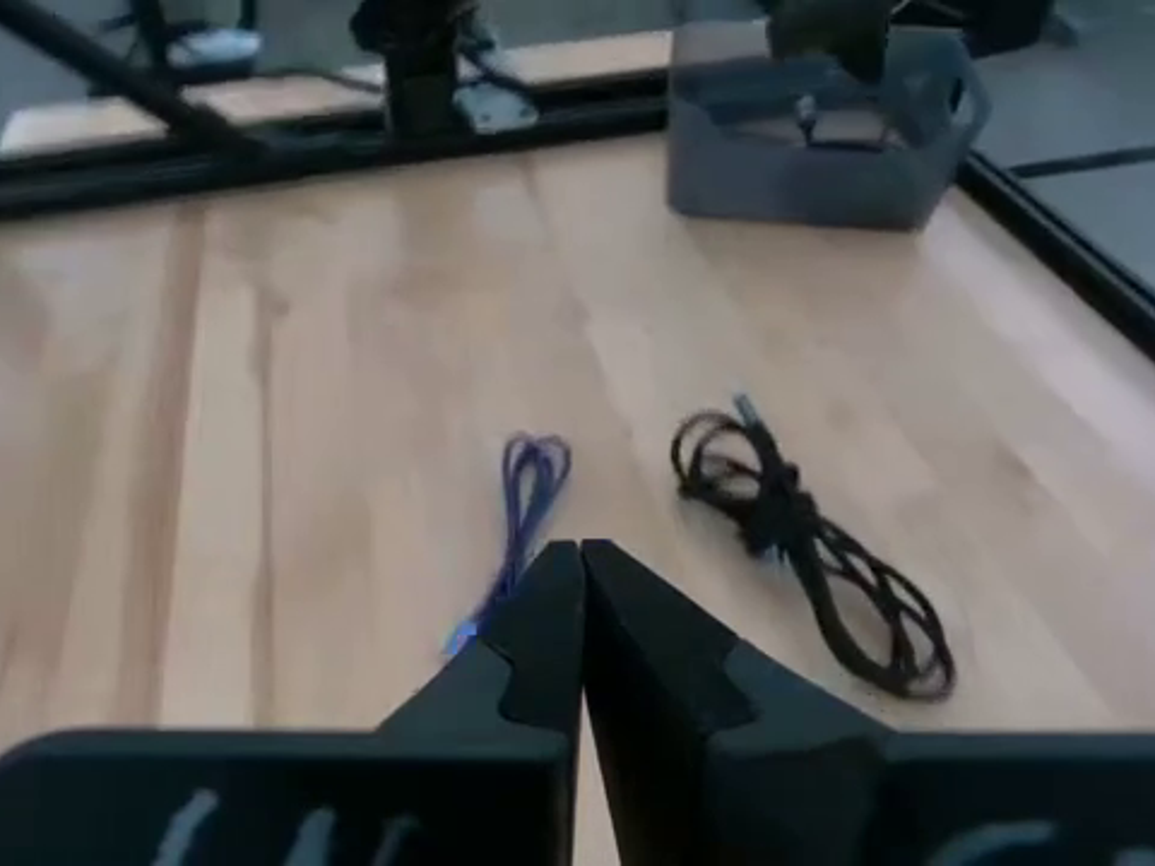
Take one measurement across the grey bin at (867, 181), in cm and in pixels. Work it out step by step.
Actual size ≈ 17.9 cm
Edges: (671, 118), (978, 132)
Size in the image = sqrt((978 - 671)^2 + (132 - 118)^2) = 307 px
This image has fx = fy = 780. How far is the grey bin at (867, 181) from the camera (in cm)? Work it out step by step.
Depth = focal length * actual size / size in the image = 780 * 17.9 / 307 = 45.5 cm
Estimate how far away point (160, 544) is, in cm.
36.7
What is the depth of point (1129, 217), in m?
1.92
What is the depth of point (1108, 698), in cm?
30.1
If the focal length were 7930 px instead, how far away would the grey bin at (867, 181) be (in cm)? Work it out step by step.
Depth = focal length * actual size / size in the image = 7930 * 17.9 / 307 = 462.4 cm
